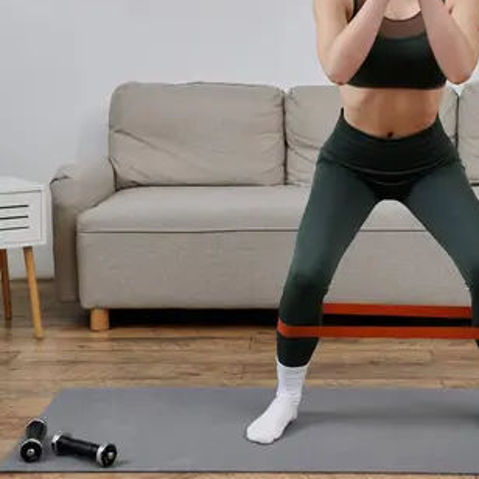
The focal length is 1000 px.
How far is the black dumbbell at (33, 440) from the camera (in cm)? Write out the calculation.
Endpoints: (38, 418), (28, 463)
Actual size: about 10.7 cm
Apparent size = sqrt((38 - 28)^2 + (463 - 418)^2) = 46 px
Depth = focal length * actual size / apparent size = 1000 * 10.7 / 46 = 232.6 cm
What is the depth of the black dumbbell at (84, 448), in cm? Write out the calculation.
Endpoints: (50, 443), (117, 457)
Actual size: about 15.7 cm
Apparent size = sqrt((117 - 50)^2 + (457 - 443)^2) = 68 px
Depth = focal length * actual size / apparent size = 1000 * 15.7 / 68 = 230.9 cm
